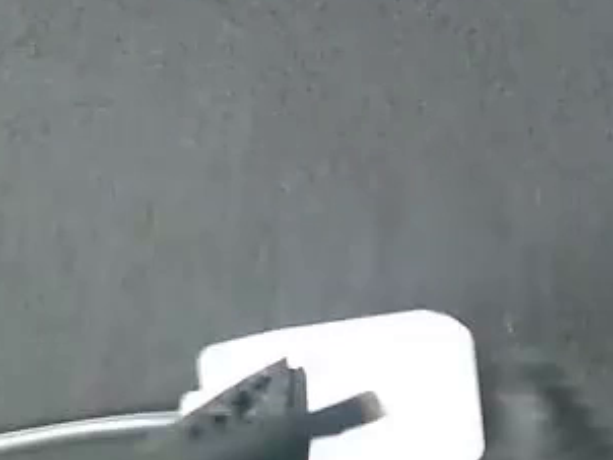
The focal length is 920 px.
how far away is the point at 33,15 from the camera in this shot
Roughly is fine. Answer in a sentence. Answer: The point at 33,15 appears at a camera distance of 24 centimeters.
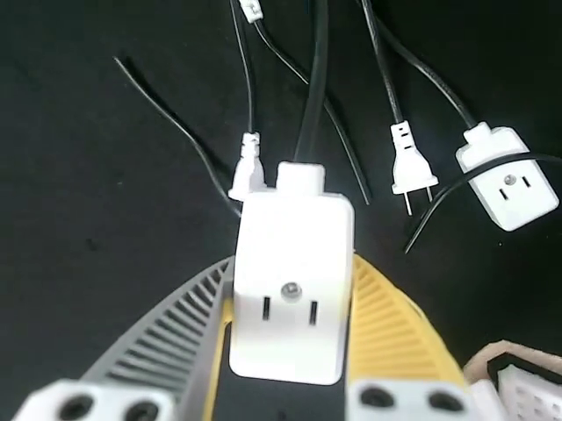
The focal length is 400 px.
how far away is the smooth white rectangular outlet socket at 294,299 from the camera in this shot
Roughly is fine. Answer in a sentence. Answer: The smooth white rectangular outlet socket at 294,299 appears at a camera distance of 12 centimeters.
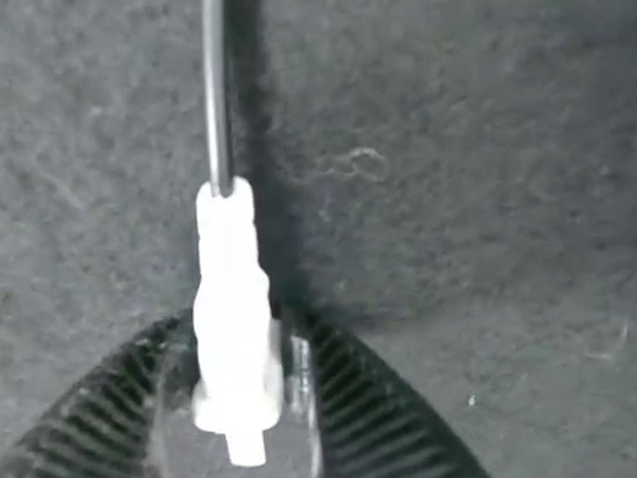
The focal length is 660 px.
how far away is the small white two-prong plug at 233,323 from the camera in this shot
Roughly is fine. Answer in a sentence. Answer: The small white two-prong plug at 233,323 appears at a camera distance of 10 centimeters.
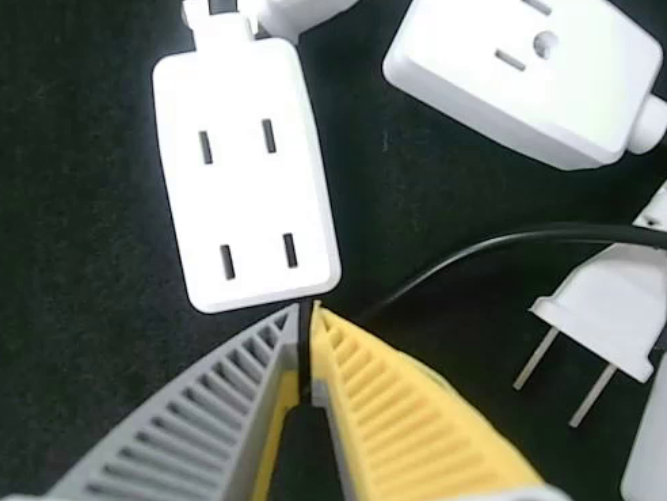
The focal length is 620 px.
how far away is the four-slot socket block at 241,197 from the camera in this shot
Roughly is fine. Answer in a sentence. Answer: The four-slot socket block at 241,197 appears at a camera distance of 11 centimeters.
